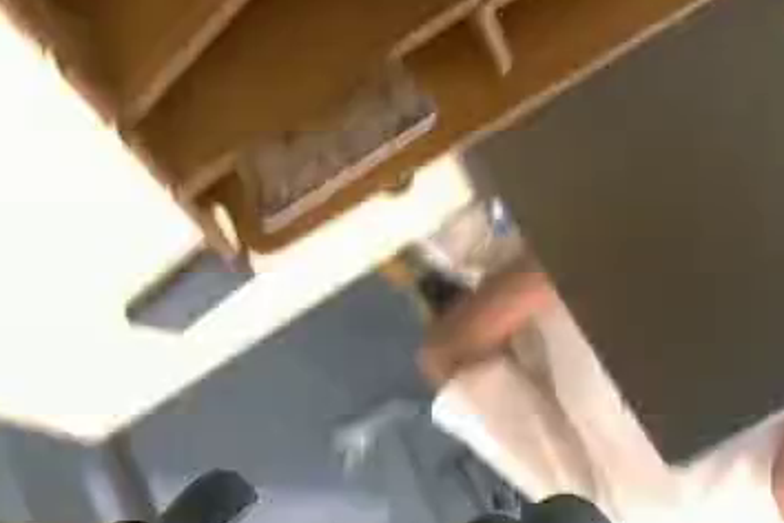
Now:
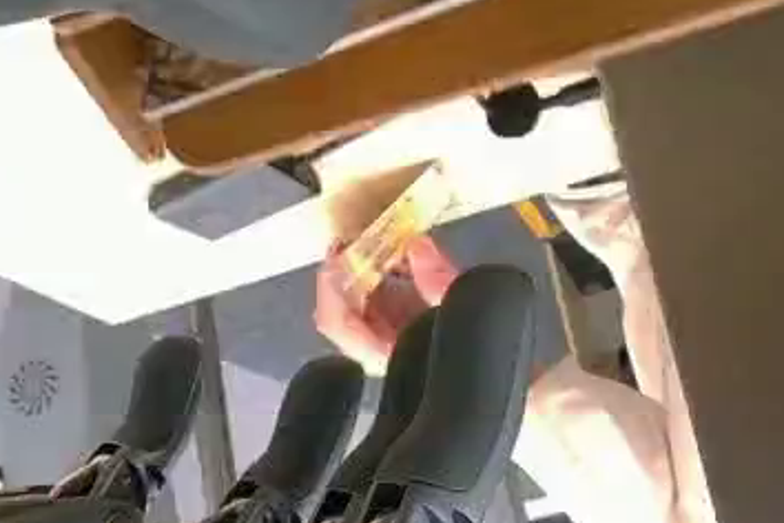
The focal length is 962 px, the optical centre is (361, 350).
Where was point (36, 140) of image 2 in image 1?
[36, 291]
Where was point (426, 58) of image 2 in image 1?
[390, 159]
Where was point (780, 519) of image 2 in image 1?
[663, 384]
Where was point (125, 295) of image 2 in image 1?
[107, 407]
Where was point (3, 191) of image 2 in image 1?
[10, 340]
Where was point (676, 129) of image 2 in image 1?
[523, 161]
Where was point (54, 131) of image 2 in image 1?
[49, 281]
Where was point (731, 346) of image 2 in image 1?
[601, 289]
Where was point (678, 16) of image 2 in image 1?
[523, 105]
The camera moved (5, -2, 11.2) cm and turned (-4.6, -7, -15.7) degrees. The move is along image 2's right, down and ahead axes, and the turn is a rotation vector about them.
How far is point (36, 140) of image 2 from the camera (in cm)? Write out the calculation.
In image 1: (36, 291)
Lens distortion: small
Without the rotation = (36, 291) rotated by (4.6, 7, 15.7) degrees = (196, 148)
Shift in x = 196 − 36 = 160 px
Pixels from centre = 196 − 361 = -165 px
Depth = (focal length × move right − pixels from centre × move ahead) ÷ shift = (962 × 5 − (-165) × 11.2) ÷ 160 = (4810 − (-1848)) ÷ 160 = 6658 ÷ 160 = 41.6 cm
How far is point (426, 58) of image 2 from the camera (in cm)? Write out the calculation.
In image 1: (390, 159)
Lens distortion: small
Without the rotation = (390, 159) rotated by (4.6, 7, 15.7) degrees = (572, 107)
Shift in x = 572 − 426 = 146 px
Pixels from centre = 572 − 361 = 211 px
Depth = (focal length × move right − pixels from centre × move ahead) ÷ shift = (962 × 5 − 211 × 11.2) ÷ 146 = (4810 − 2363.2) ÷ 146 = 2446.8 ÷ 146 = 16.8 cm
